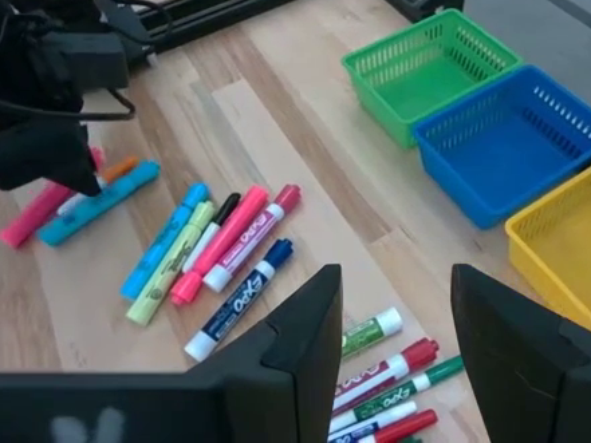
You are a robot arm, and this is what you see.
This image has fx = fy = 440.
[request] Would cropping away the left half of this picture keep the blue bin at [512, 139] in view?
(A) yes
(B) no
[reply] A
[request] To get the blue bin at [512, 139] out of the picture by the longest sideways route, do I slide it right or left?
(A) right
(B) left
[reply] B
